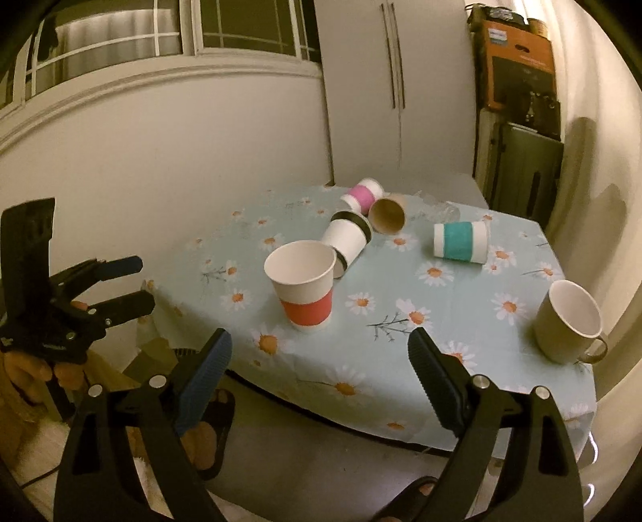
Edge to edge, the brown cup at (386, 216) spans 2.7 inches.
The teal-banded cup at (464, 240) sits 12.7 inches from the camera.
Of the brown cup at (386, 216) and the daisy-print cloth, the lower depth value goes to the daisy-print cloth.
As the crow flies, the daisy-print cloth at (348, 372) to the teal-banded cup at (464, 240) is 10.0 inches.
